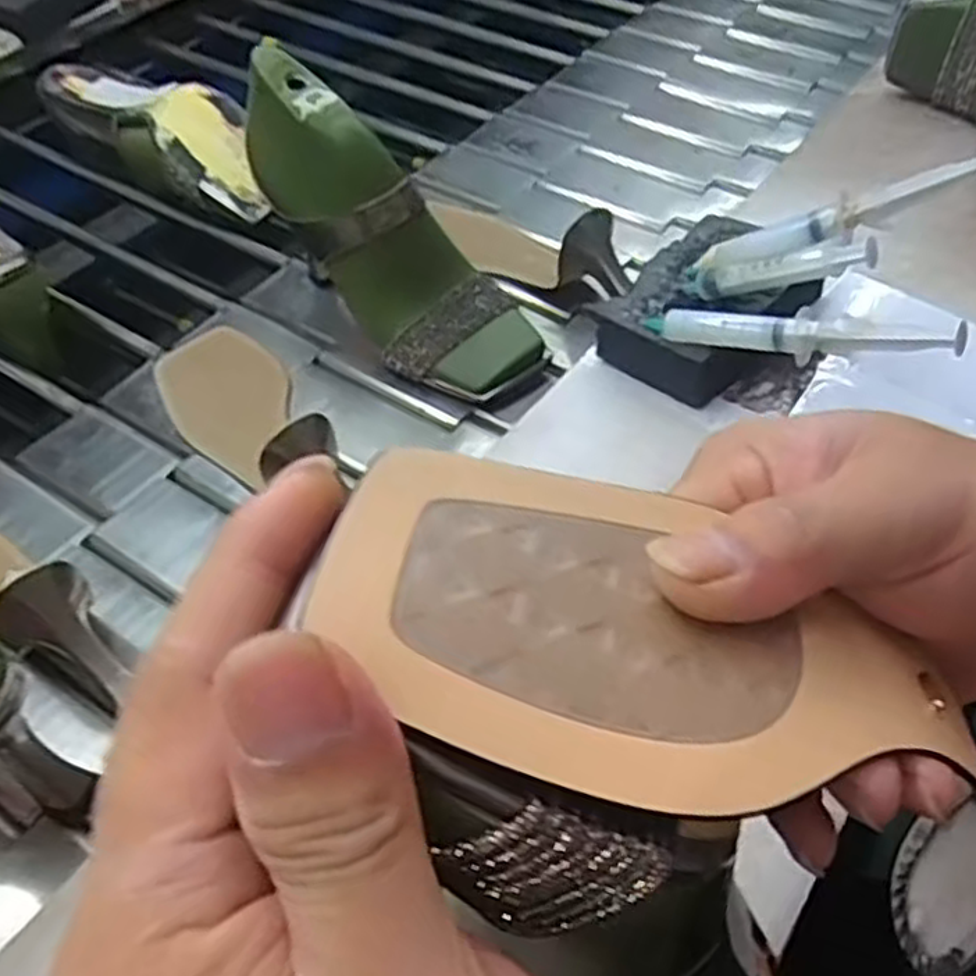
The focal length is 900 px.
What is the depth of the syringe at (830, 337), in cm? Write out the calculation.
Opposite edges: (656, 329), (965, 343)
Actual size ≈ 15.5 cm
Size in pixels = sqrt((965 - 656)^2 + (343 - 329)^2) = 309 px
Distance = focal length * actual size / size in pixels = 900 * 15.5 / 309 = 45.1 cm
